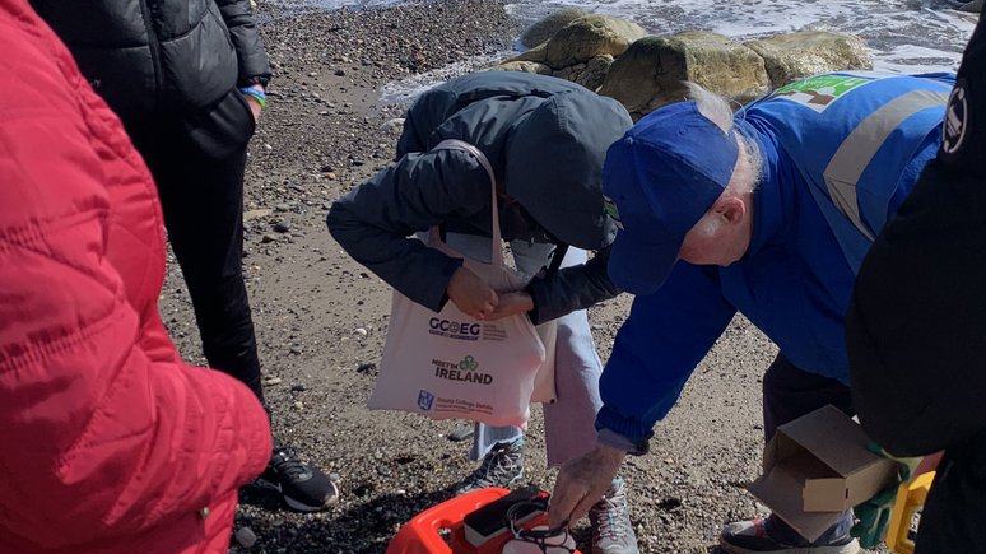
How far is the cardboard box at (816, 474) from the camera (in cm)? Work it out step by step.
Edge pixels: (772, 515), (861, 428)
True size ≈ 23.0 cm
Size in the image = √((861 - 772)² + (515 - 428)²) = 124 px
Focal length ≈ 1110 px
Depth = focal length · true size / size in the image = 1110 · 23.0 / 124 = 205.9 cm
